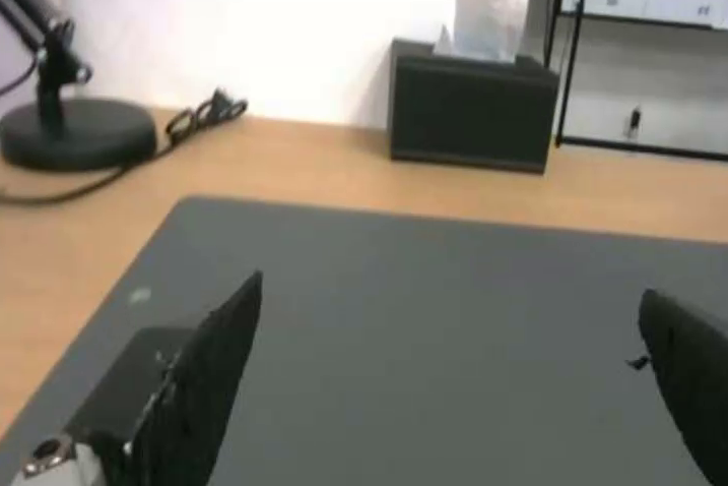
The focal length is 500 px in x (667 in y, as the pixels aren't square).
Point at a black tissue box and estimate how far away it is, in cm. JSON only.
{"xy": [457, 111], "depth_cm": 61.7}
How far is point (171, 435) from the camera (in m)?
0.088
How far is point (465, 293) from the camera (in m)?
0.404
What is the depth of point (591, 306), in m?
0.412
